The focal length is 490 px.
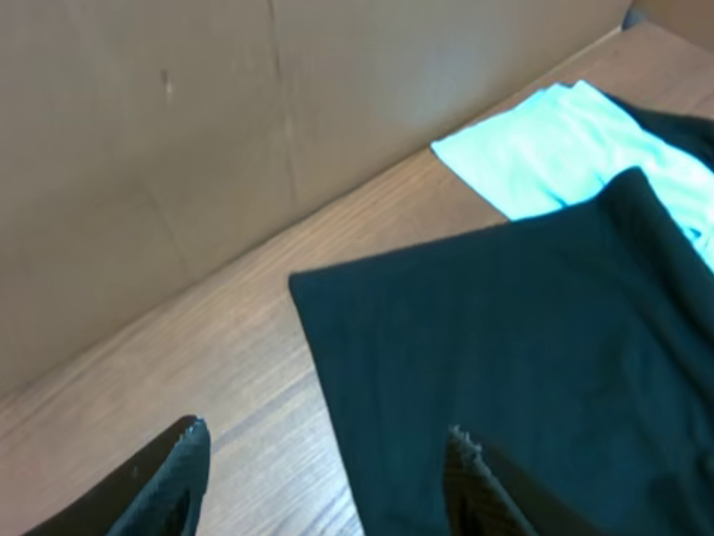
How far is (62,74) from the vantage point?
293mm

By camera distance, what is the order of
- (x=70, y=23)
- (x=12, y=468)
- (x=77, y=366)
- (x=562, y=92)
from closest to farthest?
1. (x=70, y=23)
2. (x=12, y=468)
3. (x=77, y=366)
4. (x=562, y=92)

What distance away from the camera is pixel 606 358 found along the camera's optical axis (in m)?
0.498

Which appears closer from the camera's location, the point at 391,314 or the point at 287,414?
the point at 287,414

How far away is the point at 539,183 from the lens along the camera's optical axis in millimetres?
616

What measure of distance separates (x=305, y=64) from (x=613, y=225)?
389 mm

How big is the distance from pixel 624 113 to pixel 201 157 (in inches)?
21.65

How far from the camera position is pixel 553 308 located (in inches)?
20.81

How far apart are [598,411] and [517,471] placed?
0.456 metres

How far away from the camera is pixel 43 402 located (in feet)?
1.515

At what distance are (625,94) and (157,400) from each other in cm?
72.8

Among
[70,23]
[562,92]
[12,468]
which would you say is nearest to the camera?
[70,23]

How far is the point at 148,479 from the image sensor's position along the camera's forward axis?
2.58 inches

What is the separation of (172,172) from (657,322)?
0.493 m

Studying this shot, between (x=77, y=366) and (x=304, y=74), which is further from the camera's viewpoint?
(x=77, y=366)

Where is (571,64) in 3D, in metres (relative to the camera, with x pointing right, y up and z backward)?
(0.320, 0.306, -0.751)

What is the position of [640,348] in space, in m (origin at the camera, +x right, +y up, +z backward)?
(0.283, -0.080, -0.504)

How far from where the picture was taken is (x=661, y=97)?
0.706 metres

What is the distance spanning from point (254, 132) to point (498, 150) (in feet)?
1.140

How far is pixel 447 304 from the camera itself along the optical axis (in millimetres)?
528

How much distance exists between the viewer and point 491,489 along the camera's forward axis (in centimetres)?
7.0

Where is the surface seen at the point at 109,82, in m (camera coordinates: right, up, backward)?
(-0.165, 0.124, -0.316)

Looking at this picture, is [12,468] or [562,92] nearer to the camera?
[12,468]
